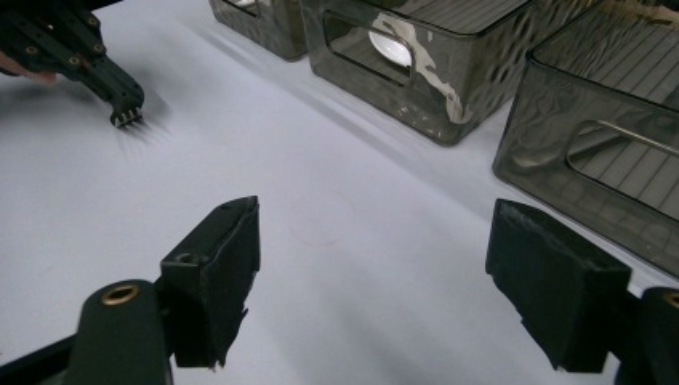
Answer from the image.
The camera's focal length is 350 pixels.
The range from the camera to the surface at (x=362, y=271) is 18.2 cm.
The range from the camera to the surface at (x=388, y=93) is 24.0 cm.
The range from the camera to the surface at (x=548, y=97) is 15.9 cm.
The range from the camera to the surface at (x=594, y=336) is 6.7 cm.
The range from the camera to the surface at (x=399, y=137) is 24.2 cm.
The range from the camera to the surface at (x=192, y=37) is 37.2 cm.
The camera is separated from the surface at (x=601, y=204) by 16.9 cm.
